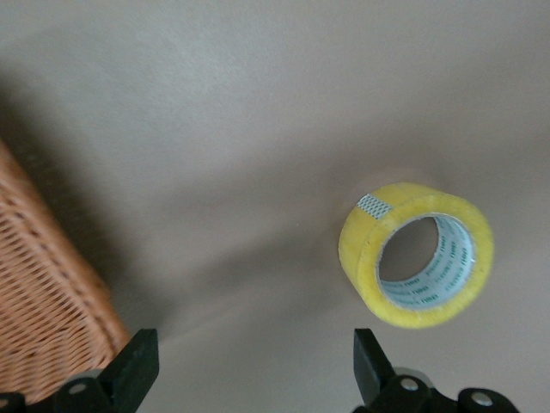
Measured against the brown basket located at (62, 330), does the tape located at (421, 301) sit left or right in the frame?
right
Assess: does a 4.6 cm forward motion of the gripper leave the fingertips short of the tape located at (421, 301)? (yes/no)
yes
